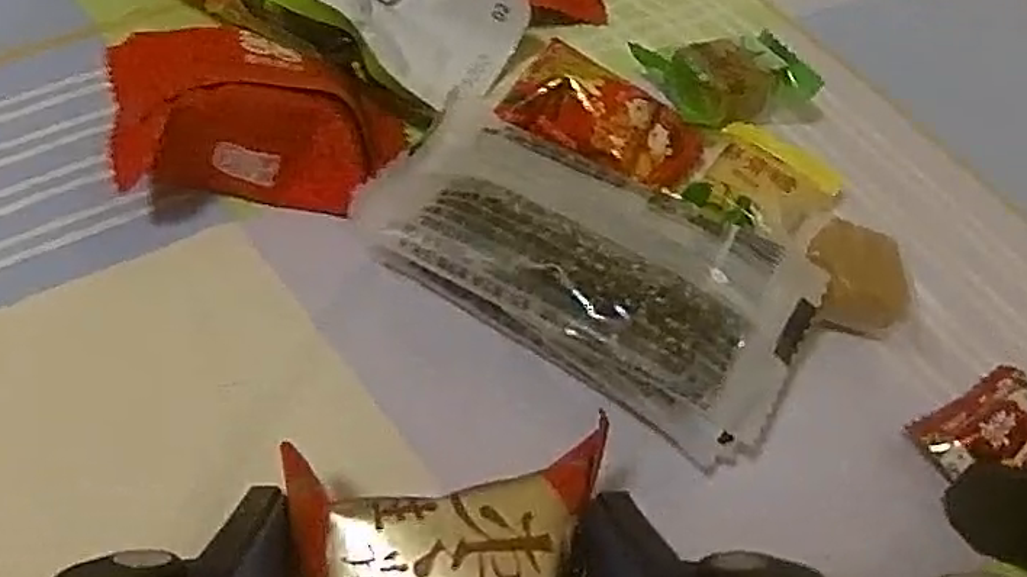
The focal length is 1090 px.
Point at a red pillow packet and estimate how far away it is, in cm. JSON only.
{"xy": [218, 108], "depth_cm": 21.6}
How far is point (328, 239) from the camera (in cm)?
22.7
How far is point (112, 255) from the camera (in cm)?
21.7
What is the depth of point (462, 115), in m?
0.228
